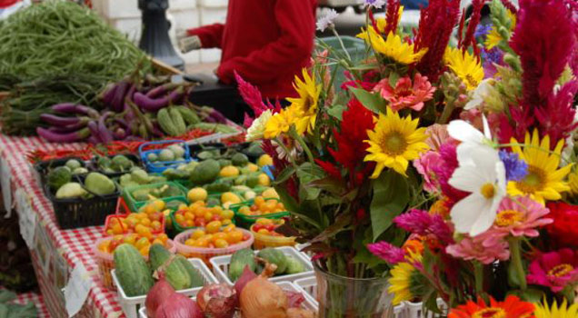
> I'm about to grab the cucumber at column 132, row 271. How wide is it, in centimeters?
6.9 cm
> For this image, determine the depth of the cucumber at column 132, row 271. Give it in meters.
2.420 m
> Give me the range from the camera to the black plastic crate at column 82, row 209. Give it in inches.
114.9 in
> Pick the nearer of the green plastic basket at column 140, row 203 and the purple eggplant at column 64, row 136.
The green plastic basket
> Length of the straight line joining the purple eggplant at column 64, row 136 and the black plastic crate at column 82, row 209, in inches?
32.8 in
